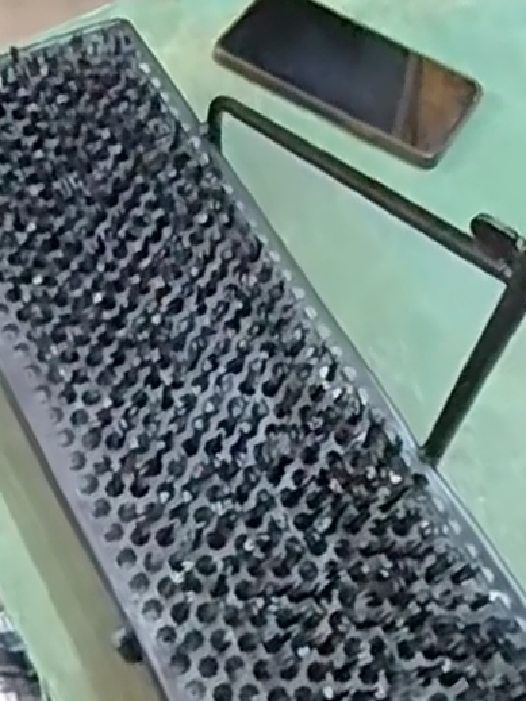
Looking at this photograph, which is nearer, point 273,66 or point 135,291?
point 135,291

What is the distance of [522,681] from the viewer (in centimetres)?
37.7

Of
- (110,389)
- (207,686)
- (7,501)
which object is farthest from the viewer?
(7,501)

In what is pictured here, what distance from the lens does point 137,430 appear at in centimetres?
42.1

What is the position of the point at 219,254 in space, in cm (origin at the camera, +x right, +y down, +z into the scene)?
(-2.0, -4.6, 45.4)

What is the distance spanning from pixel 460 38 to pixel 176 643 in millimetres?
430

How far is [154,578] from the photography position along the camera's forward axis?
1.301 ft

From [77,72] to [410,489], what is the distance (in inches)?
10.87

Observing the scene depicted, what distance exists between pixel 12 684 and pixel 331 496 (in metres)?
0.208

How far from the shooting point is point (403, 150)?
1.896 ft

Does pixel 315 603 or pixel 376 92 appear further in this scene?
pixel 376 92

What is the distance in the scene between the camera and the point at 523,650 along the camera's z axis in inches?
15.02

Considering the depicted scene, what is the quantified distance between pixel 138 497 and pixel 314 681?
104mm

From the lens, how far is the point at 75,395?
429 mm

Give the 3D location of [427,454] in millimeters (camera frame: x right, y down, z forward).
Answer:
(74, 46, 420)

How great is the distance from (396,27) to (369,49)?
0.094 feet

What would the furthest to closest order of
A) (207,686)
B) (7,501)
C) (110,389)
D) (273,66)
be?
(273,66) > (7,501) > (110,389) > (207,686)

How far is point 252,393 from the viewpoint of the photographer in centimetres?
42.8

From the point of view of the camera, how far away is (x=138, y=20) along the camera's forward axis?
0.620 meters

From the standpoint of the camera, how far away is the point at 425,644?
0.385 m

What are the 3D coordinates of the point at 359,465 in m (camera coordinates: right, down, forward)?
(0.042, 0.050, 0.414)

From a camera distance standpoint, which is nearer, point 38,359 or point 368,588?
point 368,588

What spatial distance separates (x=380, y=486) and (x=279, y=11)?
0.351 m
